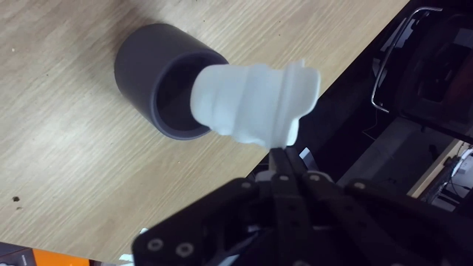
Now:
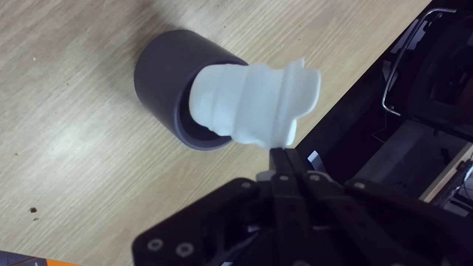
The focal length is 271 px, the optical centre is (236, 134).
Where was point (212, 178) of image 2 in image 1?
[196, 170]
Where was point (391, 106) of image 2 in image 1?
[380, 104]
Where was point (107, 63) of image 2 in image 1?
[87, 55]
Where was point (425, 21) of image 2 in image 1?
[413, 19]
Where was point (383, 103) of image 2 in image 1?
[372, 100]
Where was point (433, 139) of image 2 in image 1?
[422, 135]
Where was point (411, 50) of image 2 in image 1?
[399, 48]
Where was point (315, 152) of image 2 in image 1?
[306, 149]
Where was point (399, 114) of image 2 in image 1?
[387, 111]
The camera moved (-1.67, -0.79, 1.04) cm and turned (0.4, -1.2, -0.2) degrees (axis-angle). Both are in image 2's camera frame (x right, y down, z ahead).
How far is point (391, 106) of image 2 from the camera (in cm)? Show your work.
Same point in image 1: (380, 104)
Lens distortion: small
Corrected for the turn = (380, 104) rotated by (-0.4, 1.2, 0.2) degrees = (387, 106)
Disparity in x = 387 - 391 = -4 px, too small to triangulate
Estimated depth: about 157.0 cm
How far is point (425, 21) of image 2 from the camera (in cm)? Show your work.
Same point in image 1: (413, 19)
Lens distortion: small
Corrected for the turn = (413, 19) rotated by (-0.4, 1.2, 0.2) degrees = (421, 20)
Disparity in x = 421 - 425 = -4 px, too small to triangulate
Estimated depth: about 143.0 cm
